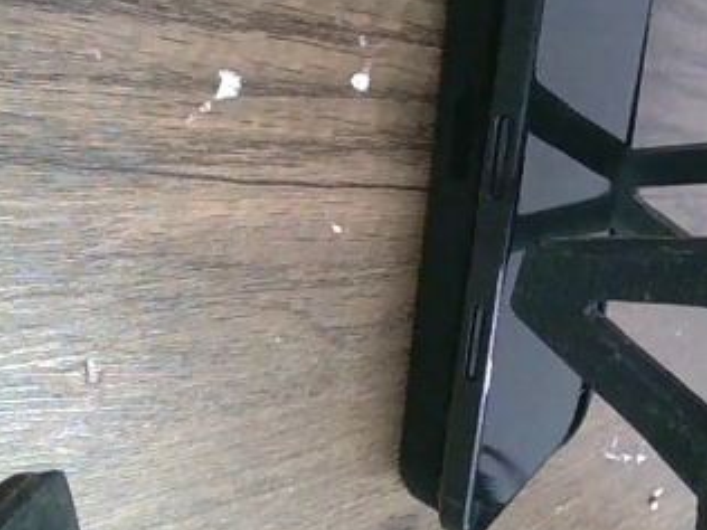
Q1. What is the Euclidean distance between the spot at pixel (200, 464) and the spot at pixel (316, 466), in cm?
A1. roughly 3.5cm

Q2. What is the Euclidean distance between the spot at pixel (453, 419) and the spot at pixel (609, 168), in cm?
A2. roughly 7.4cm

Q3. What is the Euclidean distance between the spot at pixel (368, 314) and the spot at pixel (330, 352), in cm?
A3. roughly 1.3cm

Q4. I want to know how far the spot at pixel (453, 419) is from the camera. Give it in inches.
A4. Around 8.0in.

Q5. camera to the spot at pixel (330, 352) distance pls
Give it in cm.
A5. Close to 19.0cm.

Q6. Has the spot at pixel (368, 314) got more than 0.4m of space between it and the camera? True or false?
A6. false

